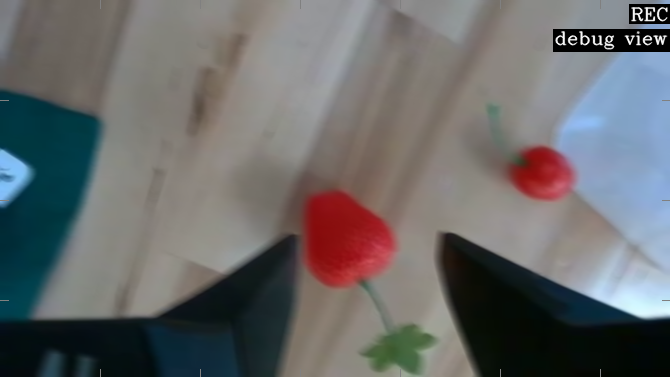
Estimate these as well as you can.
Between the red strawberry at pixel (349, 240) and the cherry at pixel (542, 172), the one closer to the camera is the red strawberry.
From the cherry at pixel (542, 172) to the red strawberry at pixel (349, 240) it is 3.8 inches.
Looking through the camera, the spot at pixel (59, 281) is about 6.5 inches away.
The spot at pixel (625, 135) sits 7.0 inches from the camera.
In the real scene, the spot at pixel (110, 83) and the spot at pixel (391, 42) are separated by 5.1 inches, point to point.
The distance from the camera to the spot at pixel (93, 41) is 5.9 inches.
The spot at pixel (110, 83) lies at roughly 6.0 inches from the camera.
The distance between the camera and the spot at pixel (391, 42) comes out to 6.3 inches.
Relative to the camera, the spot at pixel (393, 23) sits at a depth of 6.3 inches.
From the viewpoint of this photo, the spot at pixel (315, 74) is 6.3 inches away.
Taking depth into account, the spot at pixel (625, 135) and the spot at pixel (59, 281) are 11.7 inches apart.
